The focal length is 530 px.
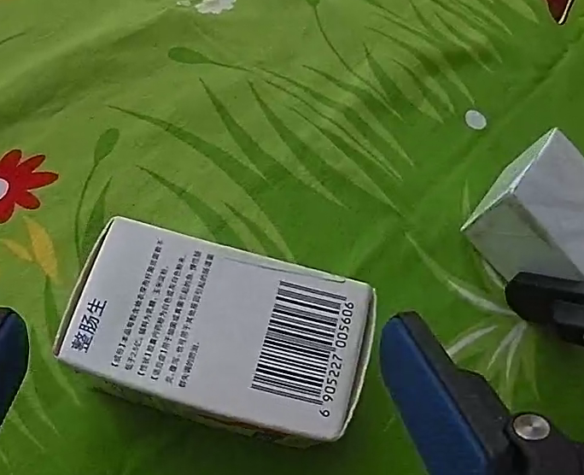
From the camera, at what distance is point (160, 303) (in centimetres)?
11.8

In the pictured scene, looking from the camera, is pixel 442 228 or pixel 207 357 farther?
pixel 442 228

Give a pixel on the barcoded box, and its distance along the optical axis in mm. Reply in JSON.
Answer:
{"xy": [220, 337], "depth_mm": 117}

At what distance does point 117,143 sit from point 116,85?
1.15 inches

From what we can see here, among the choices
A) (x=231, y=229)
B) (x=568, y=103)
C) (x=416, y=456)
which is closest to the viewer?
(x=416, y=456)

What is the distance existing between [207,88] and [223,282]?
4.03 inches

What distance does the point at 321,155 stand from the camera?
0.189 m

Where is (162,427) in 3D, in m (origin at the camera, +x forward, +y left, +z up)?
(0.142, 0.035, -0.055)

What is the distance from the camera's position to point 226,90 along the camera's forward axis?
0.197 meters

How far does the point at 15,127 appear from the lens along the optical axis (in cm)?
17.7

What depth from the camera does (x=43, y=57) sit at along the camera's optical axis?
0.194 m

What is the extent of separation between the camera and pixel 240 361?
0.377 feet

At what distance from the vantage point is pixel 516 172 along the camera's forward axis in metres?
0.163

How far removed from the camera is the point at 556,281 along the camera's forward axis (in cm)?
15.5

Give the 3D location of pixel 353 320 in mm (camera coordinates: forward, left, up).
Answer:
(122, -15, -20)

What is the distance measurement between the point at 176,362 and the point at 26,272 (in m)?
0.074

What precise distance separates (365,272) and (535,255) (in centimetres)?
5.7

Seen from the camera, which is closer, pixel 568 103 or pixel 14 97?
pixel 14 97
